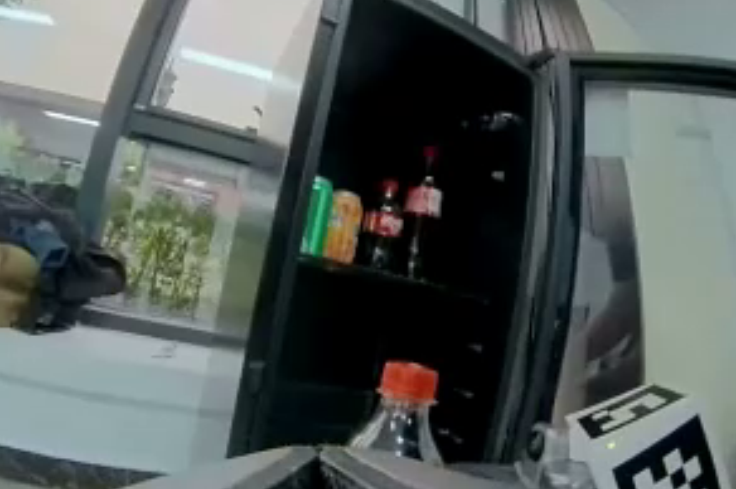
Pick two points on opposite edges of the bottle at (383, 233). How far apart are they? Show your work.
True size: about 13.9 cm
Edges: (383, 182), (383, 270)
Apparent size = 270 - 182 = 88 px
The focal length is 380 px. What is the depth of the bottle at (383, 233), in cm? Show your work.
Depth = focal length * true size / apparent size = 380 * 13.9 / 88 = 60.0 cm
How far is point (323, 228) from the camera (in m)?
0.521
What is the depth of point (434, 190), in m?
0.579
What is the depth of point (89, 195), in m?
1.024
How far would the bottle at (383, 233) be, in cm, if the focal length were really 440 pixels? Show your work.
Depth = focal length * true size / apparent size = 440 * 13.9 / 88 = 69.5 cm
